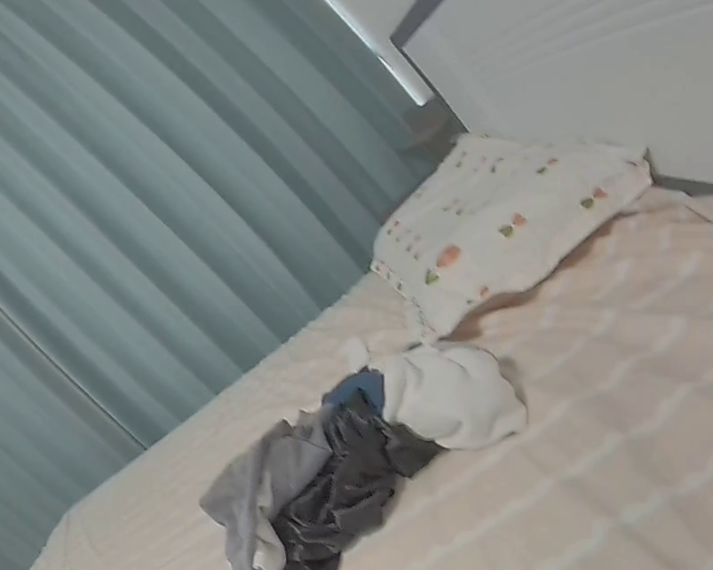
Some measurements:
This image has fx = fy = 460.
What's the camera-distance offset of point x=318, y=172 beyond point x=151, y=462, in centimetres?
34.1 centimeters
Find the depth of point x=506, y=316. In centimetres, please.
68.2 centimeters
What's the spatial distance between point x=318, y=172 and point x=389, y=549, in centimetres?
136.0 centimeters
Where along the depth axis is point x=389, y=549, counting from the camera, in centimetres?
45.4 centimeters
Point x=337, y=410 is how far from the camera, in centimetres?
57.1 centimeters
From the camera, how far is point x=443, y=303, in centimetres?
73.9 centimeters
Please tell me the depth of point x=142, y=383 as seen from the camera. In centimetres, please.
172.5 centimeters
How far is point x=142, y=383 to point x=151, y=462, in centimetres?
52.5 centimeters
